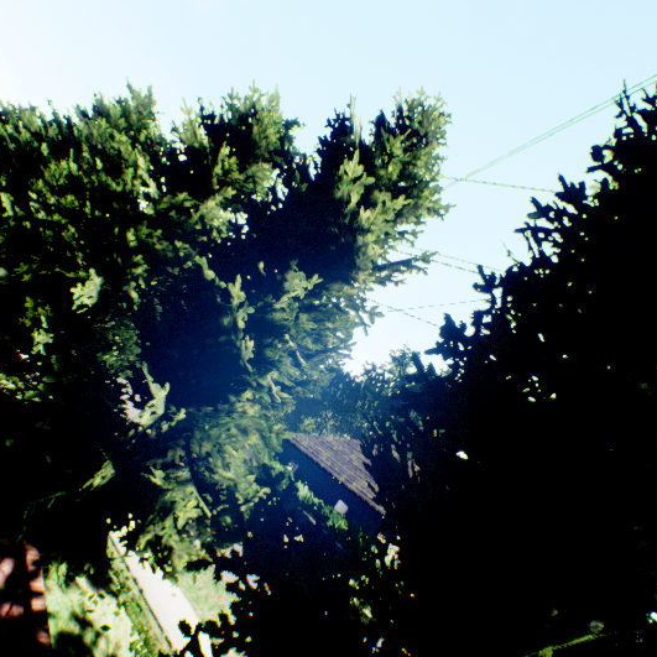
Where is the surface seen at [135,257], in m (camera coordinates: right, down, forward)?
(-4.81, -1.74, 10.19)

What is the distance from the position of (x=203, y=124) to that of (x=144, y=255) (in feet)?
12.4

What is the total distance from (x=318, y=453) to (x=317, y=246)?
937 inches

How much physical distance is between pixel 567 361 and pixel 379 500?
2360 mm

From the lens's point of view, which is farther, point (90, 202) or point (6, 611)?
point (90, 202)

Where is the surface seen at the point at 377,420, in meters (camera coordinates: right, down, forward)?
(0.63, 1.16, 4.90)

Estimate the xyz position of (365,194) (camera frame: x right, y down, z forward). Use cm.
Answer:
(76, -264, 804)

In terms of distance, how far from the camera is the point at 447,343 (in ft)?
13.2

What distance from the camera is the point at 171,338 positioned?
22.1 feet

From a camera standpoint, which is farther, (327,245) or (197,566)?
(327,245)

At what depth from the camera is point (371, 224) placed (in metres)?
6.92

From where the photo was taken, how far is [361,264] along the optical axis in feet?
24.0

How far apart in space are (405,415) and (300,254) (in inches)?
173

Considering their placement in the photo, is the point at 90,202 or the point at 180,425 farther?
the point at 90,202

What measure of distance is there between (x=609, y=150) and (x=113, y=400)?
26.9 ft

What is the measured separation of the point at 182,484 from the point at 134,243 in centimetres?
667

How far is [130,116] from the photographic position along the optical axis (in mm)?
19062

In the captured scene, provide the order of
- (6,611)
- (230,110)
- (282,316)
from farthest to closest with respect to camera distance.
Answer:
1. (230,110)
2. (282,316)
3. (6,611)

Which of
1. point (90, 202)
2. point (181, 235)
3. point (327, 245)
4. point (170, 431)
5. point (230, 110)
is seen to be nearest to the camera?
point (170, 431)

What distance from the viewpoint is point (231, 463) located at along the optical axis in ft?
21.3

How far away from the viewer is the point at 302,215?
7.12m

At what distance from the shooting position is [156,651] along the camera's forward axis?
623 cm

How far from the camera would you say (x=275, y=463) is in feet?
86.1
